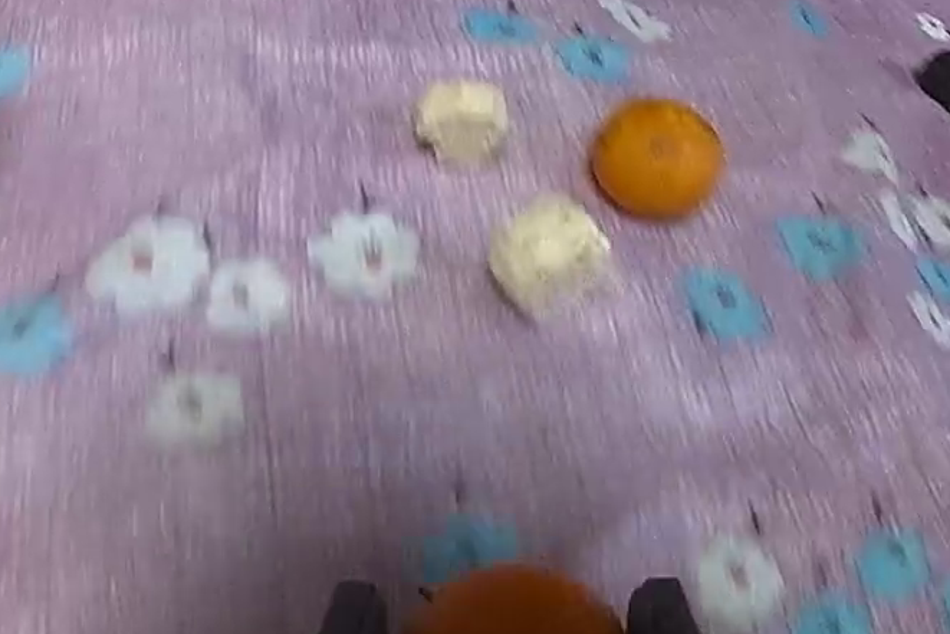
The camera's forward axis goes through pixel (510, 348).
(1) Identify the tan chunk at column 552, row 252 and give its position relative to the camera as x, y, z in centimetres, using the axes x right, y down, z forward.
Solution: (1.0, -2.5, 17.8)
